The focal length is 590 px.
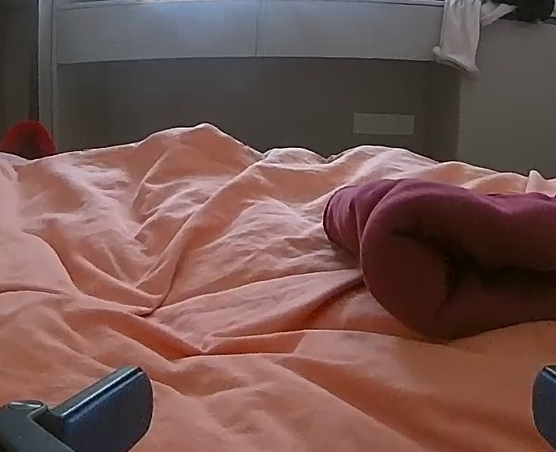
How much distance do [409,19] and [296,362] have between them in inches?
68.35

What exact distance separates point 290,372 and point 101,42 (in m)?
1.81

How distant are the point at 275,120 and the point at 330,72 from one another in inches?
11.44

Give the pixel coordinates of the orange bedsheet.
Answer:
[20,284]

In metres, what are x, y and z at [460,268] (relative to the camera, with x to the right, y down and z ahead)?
(0.091, 0.021, 0.286)

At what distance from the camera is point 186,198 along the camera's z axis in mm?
643

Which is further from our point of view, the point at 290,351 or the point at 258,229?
the point at 258,229

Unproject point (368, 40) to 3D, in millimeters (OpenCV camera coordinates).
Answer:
(279, -593, 1814)

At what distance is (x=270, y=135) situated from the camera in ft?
7.74

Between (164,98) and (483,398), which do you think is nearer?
(483,398)

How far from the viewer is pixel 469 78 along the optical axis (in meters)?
1.81

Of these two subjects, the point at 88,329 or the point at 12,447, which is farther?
the point at 88,329

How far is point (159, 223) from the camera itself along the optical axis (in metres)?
0.58

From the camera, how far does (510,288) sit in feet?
0.91

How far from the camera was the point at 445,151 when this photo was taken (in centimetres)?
202.2

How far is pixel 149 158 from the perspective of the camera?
2.583 feet

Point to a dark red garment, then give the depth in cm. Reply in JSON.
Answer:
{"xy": [523, 246], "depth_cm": 27.1}

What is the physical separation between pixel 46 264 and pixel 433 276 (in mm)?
294

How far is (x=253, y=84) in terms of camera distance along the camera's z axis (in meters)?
2.30
